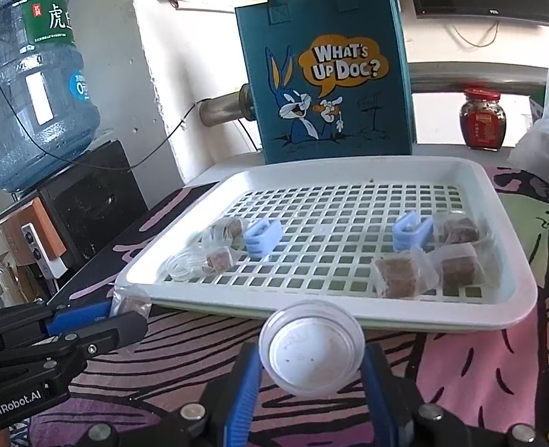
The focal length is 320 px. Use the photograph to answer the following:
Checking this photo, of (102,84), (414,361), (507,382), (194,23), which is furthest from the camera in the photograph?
(194,23)

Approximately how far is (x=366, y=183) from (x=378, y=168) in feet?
0.07

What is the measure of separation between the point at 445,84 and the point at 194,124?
492mm

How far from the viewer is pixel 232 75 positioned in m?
0.76

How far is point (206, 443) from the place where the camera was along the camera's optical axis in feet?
0.21

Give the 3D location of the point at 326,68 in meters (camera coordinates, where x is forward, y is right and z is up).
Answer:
(0.464, 0.075, 0.250)

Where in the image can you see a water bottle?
(27, 77)

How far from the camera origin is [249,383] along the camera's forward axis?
9.4 centimetres

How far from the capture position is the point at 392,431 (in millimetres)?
62

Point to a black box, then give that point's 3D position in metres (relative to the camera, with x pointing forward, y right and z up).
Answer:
(82, 207), at (0.478, -0.330, 0.038)

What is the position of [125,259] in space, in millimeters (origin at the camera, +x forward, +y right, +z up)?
(370, -188, -39)

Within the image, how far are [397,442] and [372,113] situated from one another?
47.5cm

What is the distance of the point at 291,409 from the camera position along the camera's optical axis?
151 millimetres

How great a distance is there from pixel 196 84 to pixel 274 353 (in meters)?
0.66

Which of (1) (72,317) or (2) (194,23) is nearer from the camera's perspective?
(1) (72,317)

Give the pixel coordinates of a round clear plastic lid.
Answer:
[310,353]

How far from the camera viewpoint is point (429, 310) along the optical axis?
14.2 centimetres

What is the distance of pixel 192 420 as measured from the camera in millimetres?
69

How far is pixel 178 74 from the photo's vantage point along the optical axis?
59.1cm

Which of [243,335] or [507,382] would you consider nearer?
[507,382]
